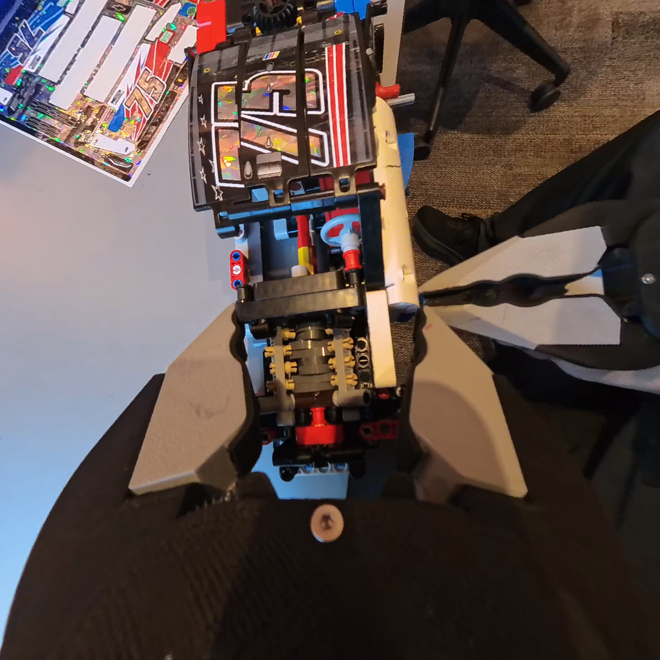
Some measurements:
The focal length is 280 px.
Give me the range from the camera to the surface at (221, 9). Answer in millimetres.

141 millimetres

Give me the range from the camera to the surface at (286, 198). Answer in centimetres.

10.3 centimetres

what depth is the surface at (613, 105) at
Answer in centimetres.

82.8 centimetres

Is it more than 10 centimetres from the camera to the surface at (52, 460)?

Yes

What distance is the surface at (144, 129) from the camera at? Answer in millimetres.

200 millimetres

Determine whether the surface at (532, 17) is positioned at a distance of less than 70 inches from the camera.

Yes

